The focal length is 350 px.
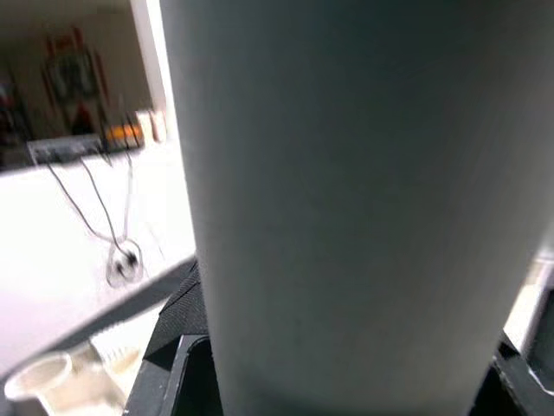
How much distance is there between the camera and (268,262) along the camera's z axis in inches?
1.90

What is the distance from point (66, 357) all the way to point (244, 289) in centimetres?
36.9

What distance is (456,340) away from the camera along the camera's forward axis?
52 millimetres

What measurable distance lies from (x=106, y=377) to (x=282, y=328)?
1.138ft

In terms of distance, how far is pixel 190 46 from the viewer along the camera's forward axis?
0.144 feet

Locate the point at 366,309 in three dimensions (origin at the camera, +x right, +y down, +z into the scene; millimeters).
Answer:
(12, 14, 48)

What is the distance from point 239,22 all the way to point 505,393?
2.81 inches

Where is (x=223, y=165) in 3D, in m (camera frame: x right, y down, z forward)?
(-0.007, -0.005, 0.047)

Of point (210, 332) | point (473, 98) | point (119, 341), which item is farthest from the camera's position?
point (119, 341)

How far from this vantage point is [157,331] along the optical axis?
0.230ft

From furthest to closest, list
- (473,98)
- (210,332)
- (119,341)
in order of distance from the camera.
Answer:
1. (119,341)
2. (210,332)
3. (473,98)

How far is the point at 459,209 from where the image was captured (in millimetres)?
42

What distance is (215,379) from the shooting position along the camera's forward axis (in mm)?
67

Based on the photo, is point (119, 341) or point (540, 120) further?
point (119, 341)

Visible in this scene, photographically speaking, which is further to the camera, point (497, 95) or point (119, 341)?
point (119, 341)

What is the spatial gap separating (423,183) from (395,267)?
0.01 meters

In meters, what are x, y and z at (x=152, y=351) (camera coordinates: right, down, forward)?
(-0.024, 0.028, 0.067)

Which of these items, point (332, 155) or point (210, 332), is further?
point (210, 332)

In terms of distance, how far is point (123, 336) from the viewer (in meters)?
0.37

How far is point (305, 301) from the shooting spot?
0.05 meters

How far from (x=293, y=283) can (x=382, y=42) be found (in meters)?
0.03

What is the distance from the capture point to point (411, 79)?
37 mm

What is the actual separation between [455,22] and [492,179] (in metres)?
0.02
